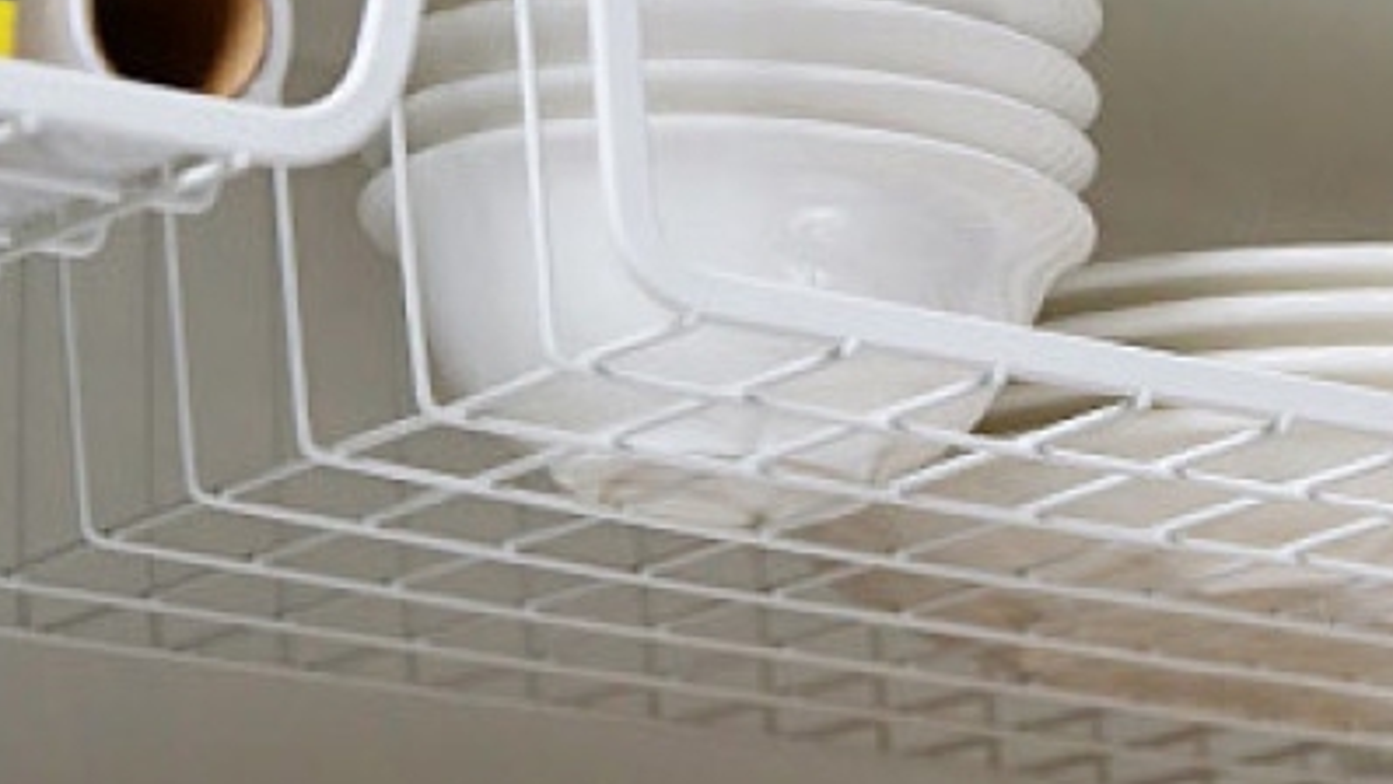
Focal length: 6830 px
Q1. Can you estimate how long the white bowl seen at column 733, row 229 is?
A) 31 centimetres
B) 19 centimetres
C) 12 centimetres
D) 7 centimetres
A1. C

